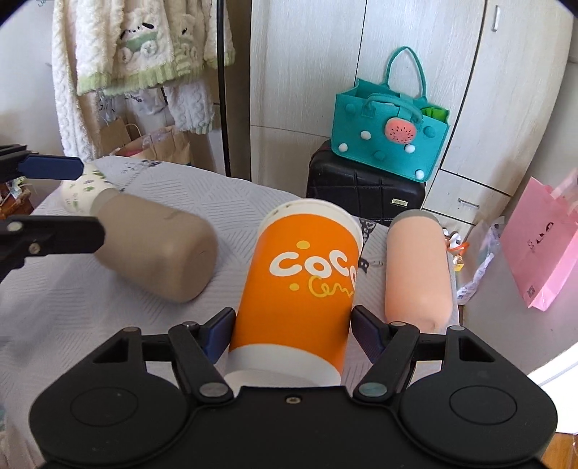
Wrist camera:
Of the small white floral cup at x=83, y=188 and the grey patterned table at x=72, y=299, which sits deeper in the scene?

The small white floral cup

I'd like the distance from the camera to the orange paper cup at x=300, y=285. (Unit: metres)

0.13 m

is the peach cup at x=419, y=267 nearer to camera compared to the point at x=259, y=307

No

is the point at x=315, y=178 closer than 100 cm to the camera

Yes

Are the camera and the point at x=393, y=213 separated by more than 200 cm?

No

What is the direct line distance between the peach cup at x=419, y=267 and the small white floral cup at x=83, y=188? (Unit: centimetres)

37 cm

